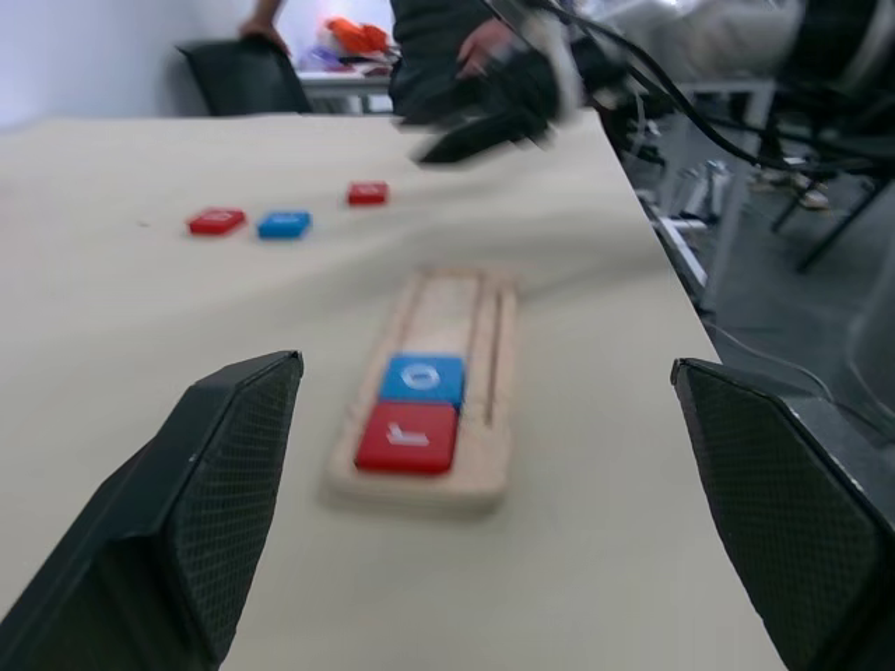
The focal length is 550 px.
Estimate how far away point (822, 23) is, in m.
0.305
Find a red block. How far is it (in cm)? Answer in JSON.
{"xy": [409, 439], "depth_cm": 18.2}
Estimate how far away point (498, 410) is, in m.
0.199
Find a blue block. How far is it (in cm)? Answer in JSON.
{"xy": [417, 378], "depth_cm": 21.0}
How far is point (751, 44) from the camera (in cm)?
31.8
